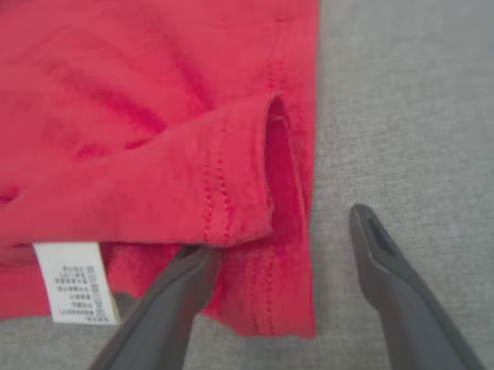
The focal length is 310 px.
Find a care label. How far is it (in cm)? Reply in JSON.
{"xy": [73, 282], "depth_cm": 9.9}
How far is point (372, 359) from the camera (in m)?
0.094
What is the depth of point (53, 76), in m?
0.155
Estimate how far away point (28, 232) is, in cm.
10.3
